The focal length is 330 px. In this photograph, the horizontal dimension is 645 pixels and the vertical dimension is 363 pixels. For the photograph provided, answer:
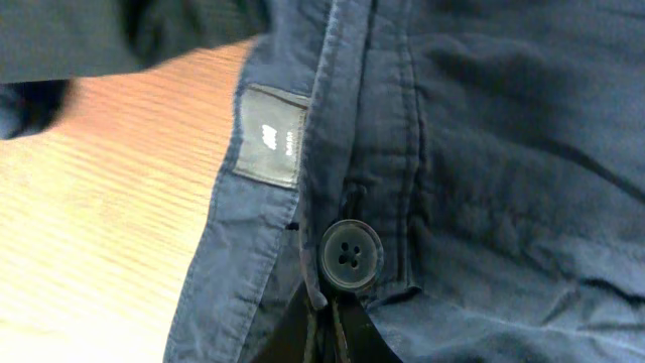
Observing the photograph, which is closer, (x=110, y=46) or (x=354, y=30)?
(x=110, y=46)

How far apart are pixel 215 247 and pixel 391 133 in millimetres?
96

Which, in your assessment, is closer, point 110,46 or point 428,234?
point 110,46

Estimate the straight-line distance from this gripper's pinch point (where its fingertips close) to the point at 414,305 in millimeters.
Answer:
68

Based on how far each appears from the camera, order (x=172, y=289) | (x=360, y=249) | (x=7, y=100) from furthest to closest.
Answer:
(x=172, y=289)
(x=7, y=100)
(x=360, y=249)

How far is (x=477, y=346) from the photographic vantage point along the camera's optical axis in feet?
0.50

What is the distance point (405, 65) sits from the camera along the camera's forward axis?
13.8 centimetres

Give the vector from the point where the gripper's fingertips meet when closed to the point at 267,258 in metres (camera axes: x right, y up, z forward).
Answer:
(-0.024, 0.000, 0.050)

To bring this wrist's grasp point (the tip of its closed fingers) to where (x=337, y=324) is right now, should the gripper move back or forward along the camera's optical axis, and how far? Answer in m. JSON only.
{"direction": "back", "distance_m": 0.025}

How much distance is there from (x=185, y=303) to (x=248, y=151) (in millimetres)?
85

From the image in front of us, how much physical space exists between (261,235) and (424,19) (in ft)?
0.38

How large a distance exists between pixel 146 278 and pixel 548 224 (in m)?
0.19

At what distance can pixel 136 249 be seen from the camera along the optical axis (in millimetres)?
166

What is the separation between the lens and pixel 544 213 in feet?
0.46

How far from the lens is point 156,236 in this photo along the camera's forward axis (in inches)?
6.45

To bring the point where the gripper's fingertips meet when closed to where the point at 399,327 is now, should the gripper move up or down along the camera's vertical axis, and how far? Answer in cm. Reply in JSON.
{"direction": "down", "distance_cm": 3.2}

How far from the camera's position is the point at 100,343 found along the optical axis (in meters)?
0.18

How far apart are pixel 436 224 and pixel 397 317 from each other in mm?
45

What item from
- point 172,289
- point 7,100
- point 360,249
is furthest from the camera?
point 172,289

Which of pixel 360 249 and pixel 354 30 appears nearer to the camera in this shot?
pixel 360 249

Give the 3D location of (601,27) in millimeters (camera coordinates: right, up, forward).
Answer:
(108, 60, 126)

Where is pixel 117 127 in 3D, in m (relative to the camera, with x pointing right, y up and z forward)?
(-0.102, 0.027, 0.159)

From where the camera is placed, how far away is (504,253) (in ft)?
0.47

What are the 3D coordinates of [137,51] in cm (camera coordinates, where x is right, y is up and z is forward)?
(-6.5, 4.5, 11.2)

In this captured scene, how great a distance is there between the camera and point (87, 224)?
0.551ft

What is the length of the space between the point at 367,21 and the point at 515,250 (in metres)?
0.12

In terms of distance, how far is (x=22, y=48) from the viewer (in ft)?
0.34
